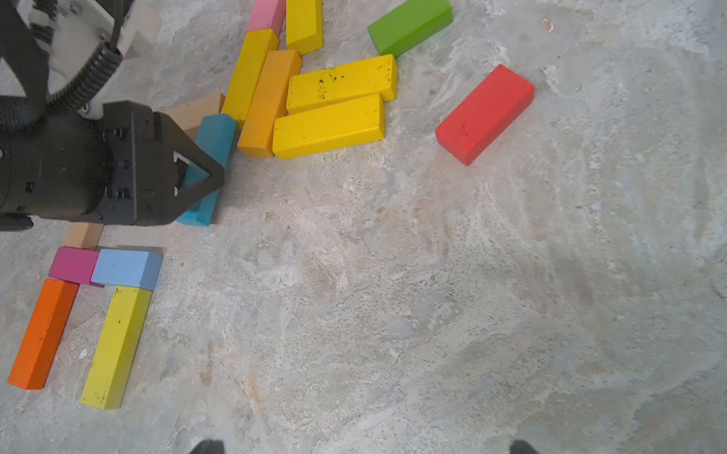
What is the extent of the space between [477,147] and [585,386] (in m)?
0.14

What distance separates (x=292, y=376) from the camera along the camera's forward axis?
25.3 cm

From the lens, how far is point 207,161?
0.28 m

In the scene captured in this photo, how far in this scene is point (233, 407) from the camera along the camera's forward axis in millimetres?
260

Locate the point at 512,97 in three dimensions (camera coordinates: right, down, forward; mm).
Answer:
(97, -78, 250)

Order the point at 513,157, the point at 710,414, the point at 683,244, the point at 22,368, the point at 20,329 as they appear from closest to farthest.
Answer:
the point at 710,414, the point at 683,244, the point at 513,157, the point at 22,368, the point at 20,329

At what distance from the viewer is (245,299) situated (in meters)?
0.28

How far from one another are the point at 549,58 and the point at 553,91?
0.03 meters

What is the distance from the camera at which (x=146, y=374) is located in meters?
0.29

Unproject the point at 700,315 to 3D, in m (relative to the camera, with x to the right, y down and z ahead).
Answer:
(0.170, 0.042, 0.191)

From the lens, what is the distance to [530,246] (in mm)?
230

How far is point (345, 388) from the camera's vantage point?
239 millimetres

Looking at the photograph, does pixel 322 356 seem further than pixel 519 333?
Yes

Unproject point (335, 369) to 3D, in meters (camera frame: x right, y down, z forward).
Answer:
(-0.018, 0.087, 0.245)

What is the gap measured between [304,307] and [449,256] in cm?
10.6

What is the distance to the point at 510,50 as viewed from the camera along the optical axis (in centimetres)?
27.7

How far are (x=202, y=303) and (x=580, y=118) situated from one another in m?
0.30

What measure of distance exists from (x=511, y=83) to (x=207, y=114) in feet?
0.84

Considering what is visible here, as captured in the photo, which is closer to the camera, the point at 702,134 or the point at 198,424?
the point at 702,134

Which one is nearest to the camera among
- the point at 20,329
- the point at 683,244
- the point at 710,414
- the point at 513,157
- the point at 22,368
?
the point at 710,414

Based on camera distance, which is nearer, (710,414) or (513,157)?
(710,414)

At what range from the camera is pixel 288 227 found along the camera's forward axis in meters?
0.29

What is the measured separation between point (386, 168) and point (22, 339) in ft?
1.16
